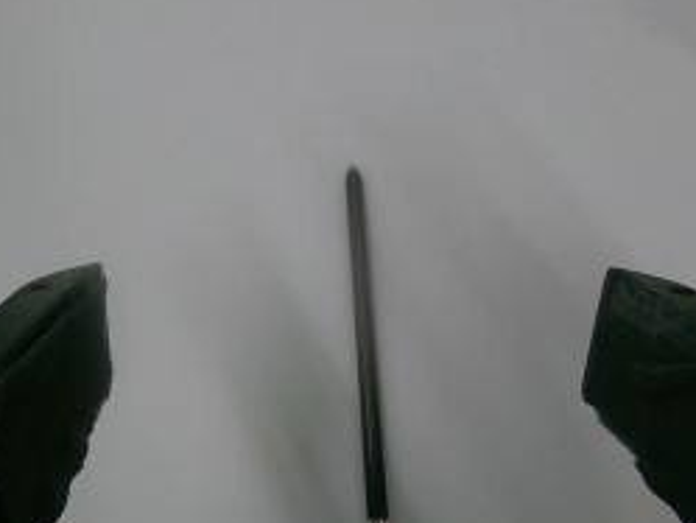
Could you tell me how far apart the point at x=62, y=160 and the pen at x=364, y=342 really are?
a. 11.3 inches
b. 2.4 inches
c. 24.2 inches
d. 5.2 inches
d

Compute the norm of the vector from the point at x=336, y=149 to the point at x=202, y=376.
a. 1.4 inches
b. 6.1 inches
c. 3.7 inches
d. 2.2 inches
c

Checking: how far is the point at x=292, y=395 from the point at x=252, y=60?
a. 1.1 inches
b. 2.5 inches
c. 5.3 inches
c

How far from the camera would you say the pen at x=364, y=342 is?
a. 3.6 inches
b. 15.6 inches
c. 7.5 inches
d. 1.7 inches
c

